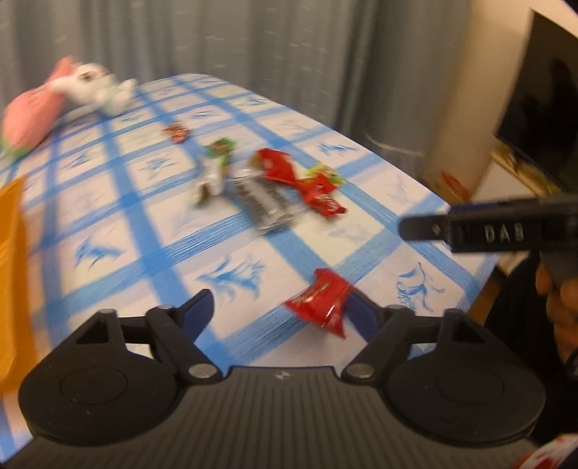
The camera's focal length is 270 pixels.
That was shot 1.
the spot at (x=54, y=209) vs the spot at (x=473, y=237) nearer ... spot at (x=473, y=237)
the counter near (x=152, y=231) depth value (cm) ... 26.0
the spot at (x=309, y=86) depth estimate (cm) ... 109.7
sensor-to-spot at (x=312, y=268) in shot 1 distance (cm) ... 24.1
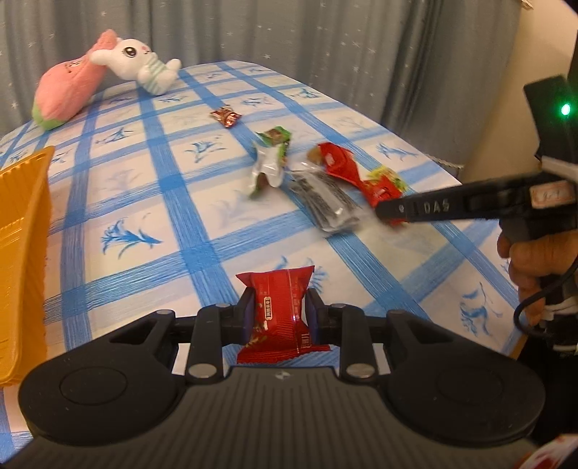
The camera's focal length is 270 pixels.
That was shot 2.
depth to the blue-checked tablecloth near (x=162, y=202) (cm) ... 25.5
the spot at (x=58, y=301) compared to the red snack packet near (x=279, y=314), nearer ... red snack packet near (x=279, y=314)
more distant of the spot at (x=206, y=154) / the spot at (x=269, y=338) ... spot at (x=206, y=154)
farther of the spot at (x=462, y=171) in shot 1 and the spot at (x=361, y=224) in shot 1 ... spot at (x=462, y=171) in shot 1
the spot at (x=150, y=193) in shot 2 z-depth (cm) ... 26.4
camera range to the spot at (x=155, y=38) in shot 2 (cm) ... 56.5
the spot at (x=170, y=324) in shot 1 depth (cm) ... 8.3
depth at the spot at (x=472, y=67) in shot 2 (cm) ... 77.4
